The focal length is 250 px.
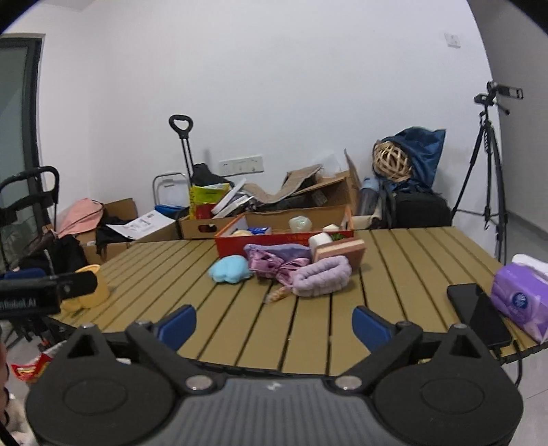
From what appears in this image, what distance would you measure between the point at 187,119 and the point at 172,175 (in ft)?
1.394

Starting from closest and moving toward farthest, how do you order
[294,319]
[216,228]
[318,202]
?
[294,319] < [216,228] < [318,202]

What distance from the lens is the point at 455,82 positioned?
33.51 inches

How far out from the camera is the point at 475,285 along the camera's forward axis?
1.109 ft

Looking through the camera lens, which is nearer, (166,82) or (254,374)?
(254,374)

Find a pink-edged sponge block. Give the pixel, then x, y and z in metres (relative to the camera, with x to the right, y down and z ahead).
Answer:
[340,252], at (0.115, 0.007, 0.441)

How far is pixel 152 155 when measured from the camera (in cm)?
139.6

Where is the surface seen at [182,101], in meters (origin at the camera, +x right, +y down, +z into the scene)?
(-0.542, -0.853, 1.234)

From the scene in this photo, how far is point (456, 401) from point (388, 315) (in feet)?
1.114

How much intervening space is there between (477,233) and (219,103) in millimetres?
1621

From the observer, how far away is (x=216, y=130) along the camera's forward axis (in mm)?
1264

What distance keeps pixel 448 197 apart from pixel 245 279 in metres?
1.172

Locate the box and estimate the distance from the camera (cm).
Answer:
(274, 238), 55.9 cm

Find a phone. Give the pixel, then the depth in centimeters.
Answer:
(477, 314), 28.1 centimeters

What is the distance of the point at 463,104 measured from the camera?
0.885 metres

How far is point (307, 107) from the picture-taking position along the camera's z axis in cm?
112.0

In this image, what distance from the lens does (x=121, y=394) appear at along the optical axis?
44 millimetres

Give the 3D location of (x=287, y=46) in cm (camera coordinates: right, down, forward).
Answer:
(6.1, -103.5, 100.9)

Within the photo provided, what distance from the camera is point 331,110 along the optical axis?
1.099 meters

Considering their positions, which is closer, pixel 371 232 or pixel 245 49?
pixel 371 232
